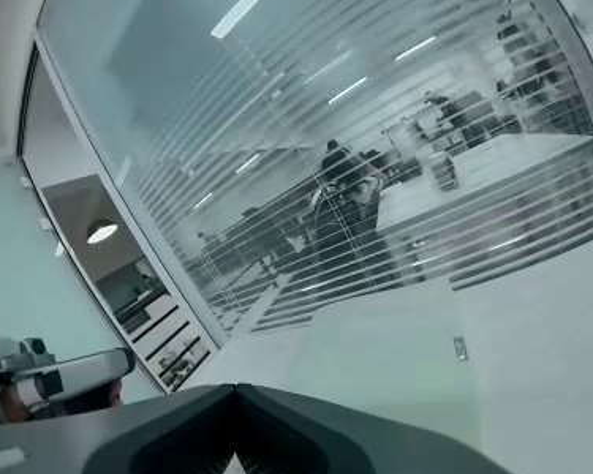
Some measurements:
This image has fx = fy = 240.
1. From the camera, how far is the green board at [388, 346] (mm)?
276
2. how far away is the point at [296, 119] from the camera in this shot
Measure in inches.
16.6
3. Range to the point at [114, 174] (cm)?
59.9
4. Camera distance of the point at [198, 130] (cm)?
48.3
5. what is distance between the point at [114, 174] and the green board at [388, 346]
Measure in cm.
81.6
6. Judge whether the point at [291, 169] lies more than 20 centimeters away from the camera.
yes
